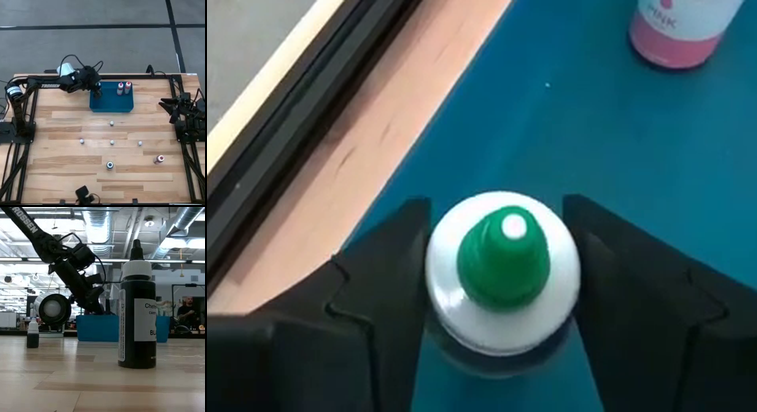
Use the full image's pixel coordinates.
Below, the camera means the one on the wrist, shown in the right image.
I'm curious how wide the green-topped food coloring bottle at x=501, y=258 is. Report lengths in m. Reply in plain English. It's about 0.026 m across.
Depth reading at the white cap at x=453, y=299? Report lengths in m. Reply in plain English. 0.086 m or so.
